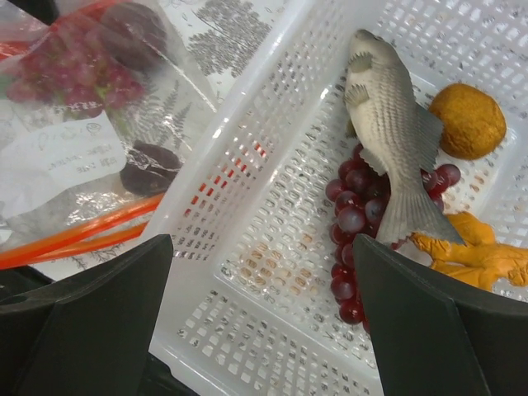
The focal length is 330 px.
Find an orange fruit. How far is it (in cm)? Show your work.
Position in the image: (470, 120)
Edge pixels: (457, 83), (481, 158)
Size in the image = √((481 - 457)² + (158 - 83)²) = 79 px
True size ≈ 6.7 cm
Distance = focal length · true size / size in the image = 330 · 6.7 / 79 = 28.0 cm
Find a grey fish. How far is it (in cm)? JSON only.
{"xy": [392, 133], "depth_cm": 24.4}
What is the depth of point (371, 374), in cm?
29.3
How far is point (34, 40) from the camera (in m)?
0.326
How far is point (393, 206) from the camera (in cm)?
21.4
